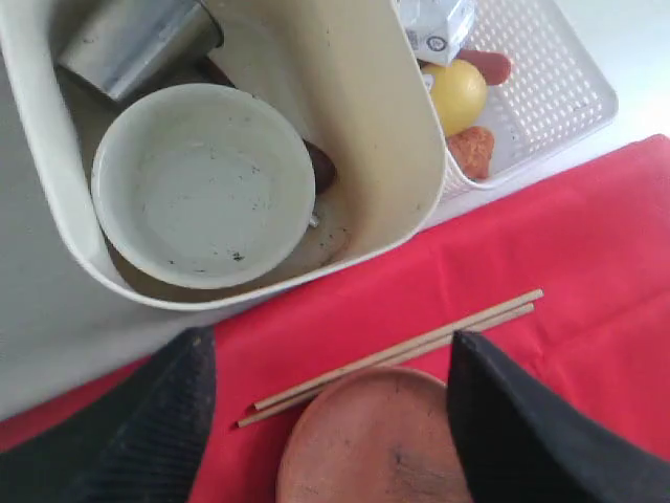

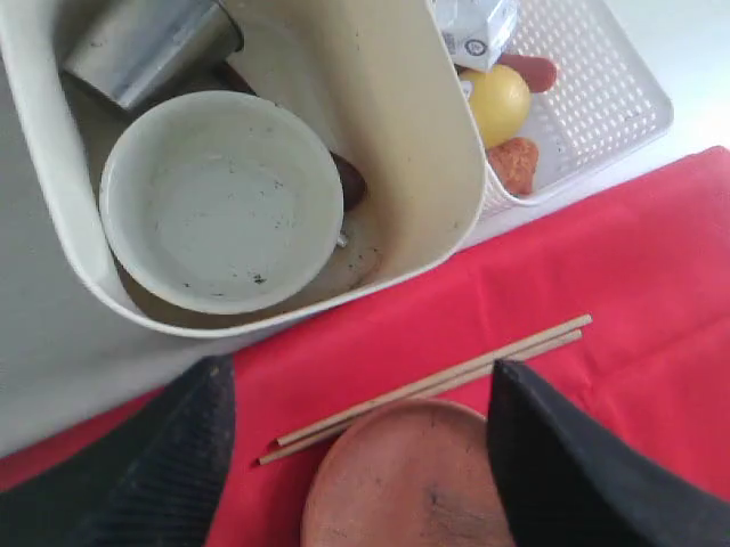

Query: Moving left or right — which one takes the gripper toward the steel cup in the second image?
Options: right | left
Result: left
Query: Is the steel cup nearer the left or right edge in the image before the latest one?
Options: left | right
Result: left
